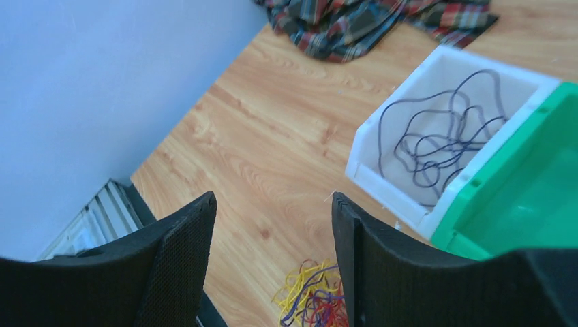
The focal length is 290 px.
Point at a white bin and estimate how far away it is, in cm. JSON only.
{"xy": [526, 86], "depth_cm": 27.5}
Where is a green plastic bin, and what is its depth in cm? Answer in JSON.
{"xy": [512, 211], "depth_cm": 29.3}
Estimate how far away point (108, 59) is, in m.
0.527
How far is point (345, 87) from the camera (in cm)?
46.9
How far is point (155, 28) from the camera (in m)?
0.554
